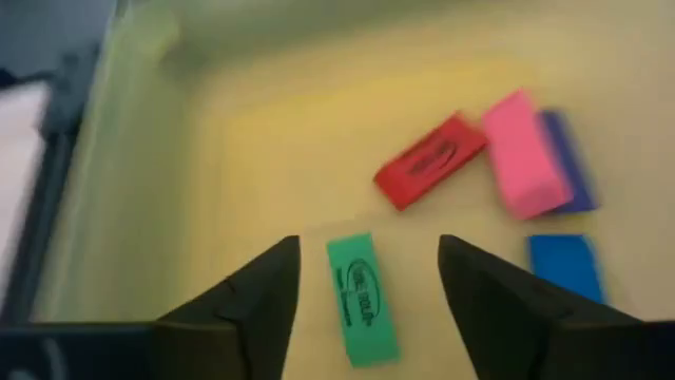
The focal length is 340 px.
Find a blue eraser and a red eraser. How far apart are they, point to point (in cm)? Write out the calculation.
Blue eraser: pixel (565, 267), depth ~ 12.4 cm
Red eraser: pixel (431, 162), depth ~ 15.0 cm
Offset across the image ~ 5.9 cm
Depth offset = 15.0 - 12.4 = 2.6 cm
Distance = sqrt(offset across the image**2 + depth offset**2) = sqrt(5.9**2 + 2.6**2) = 6.4 cm
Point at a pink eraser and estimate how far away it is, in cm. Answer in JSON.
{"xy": [519, 155], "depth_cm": 13.7}
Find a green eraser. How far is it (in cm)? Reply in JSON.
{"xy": [362, 299], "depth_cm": 13.4}
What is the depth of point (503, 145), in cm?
14.3
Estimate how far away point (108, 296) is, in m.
0.12
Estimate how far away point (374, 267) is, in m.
0.14
